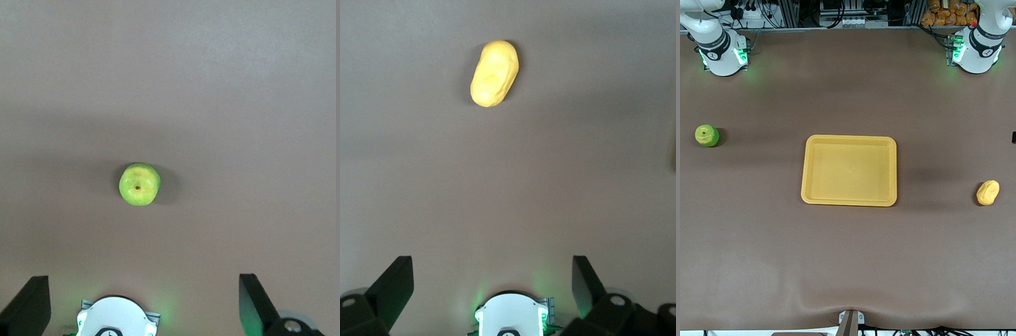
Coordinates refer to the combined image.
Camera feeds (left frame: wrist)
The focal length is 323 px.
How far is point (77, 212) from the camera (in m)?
0.694
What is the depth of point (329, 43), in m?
0.572
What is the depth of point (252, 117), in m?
0.617
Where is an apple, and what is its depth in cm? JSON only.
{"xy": [140, 184], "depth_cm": 59.9}
